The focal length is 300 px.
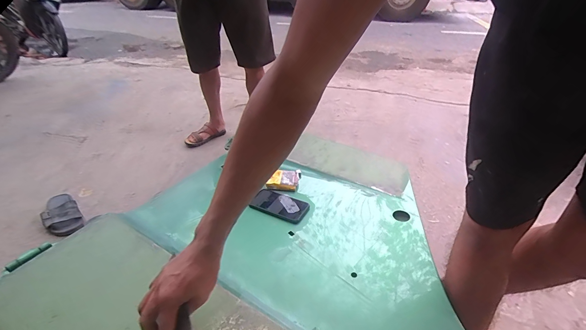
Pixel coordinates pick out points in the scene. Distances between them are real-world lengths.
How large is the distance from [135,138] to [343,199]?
1286mm

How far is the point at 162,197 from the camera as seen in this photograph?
0.791 m

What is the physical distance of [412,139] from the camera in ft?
5.393

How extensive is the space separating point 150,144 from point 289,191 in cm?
103.8

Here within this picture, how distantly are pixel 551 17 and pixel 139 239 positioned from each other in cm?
78.5

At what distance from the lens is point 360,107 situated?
2057mm

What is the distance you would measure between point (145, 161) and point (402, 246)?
1.239 m

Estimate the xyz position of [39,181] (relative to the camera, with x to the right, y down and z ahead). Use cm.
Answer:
(-105.5, 6.8, 123.1)

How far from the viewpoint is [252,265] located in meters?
0.595

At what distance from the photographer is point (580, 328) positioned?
771mm

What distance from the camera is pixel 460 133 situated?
171.2 cm

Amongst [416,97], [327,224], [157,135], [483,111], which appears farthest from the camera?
[416,97]

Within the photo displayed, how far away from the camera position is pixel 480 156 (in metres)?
0.465

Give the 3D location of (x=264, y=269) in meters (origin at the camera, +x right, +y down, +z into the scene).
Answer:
(-0.056, 0.208, 0.590)

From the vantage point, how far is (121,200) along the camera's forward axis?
3.882 feet

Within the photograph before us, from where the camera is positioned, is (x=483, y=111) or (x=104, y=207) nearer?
(x=483, y=111)

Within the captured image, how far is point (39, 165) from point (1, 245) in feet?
1.531

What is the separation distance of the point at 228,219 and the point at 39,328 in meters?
0.388

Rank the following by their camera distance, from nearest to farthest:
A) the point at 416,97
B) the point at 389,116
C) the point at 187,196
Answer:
1. the point at 187,196
2. the point at 389,116
3. the point at 416,97

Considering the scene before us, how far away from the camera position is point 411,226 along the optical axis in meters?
0.673

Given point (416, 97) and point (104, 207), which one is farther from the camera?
point (416, 97)

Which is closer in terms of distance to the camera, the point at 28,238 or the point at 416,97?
the point at 28,238

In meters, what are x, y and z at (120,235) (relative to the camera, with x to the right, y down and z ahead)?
(-0.378, 0.155, 0.648)
